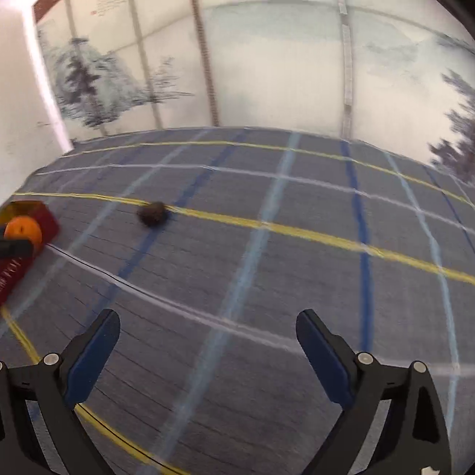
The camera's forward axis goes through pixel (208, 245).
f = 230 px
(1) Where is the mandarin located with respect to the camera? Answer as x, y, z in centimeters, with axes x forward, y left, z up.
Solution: (21.6, 23.6, 2.5)
